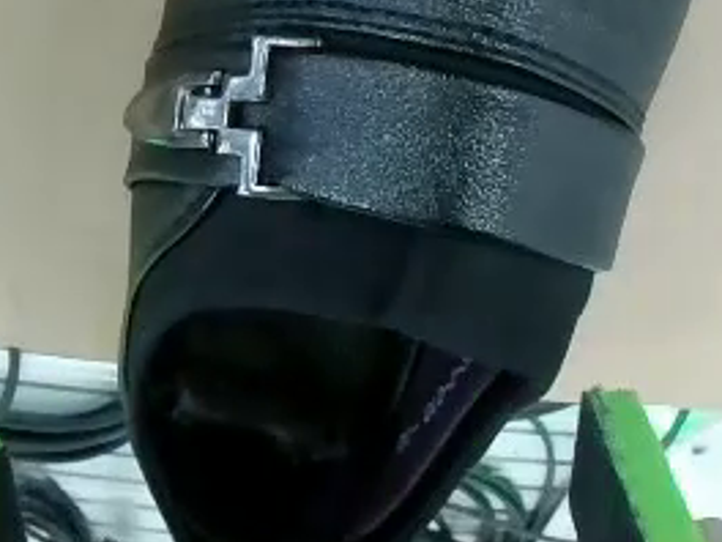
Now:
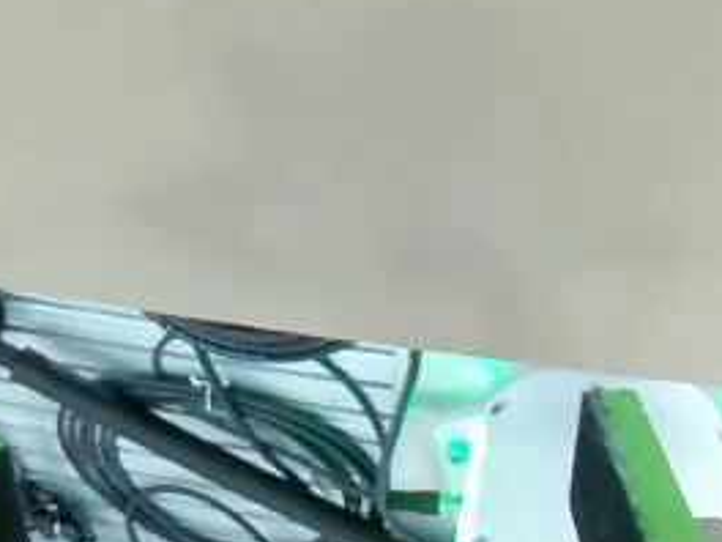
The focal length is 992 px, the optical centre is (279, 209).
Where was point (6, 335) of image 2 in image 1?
hidden
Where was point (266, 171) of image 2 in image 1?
out of view
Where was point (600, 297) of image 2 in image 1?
out of view
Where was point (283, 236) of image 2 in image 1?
out of view
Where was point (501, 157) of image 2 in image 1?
out of view
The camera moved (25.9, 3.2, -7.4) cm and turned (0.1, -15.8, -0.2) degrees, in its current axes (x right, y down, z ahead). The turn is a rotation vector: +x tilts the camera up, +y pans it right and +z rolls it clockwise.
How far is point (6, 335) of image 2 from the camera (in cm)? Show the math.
Same point in image 1: hidden, so can't triangulate
Estimated depth ≈ 61.9 cm
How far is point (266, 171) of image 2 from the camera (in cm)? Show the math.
Same point in image 1: out of view, so can't triangulate
Estimated depth ≈ 27.4 cm
